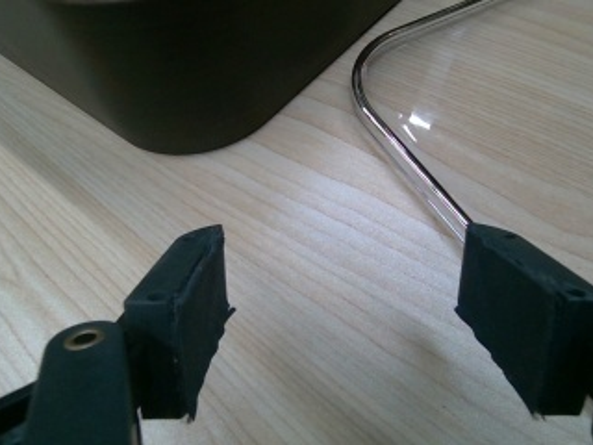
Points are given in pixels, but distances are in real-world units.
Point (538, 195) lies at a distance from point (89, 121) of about 18.3 cm.
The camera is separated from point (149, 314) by 6.3 cm.
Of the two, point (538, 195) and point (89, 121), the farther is point (89, 121).
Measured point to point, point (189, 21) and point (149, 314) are 9.1 cm apart.
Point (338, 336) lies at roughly 12.0 cm from the camera.
